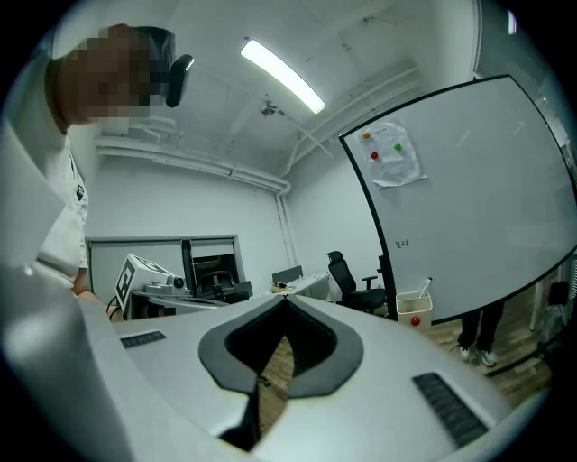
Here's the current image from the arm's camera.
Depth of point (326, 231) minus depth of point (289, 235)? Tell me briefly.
Approximately -0.49m.
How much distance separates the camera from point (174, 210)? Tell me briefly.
Somewhere near 1.66m.
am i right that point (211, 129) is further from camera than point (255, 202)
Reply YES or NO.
NO.
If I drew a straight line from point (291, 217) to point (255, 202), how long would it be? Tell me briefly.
About 0.91m, straight-line.
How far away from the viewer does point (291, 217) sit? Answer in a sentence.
It's 3.18m away.
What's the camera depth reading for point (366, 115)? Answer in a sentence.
It's 1.88m away.
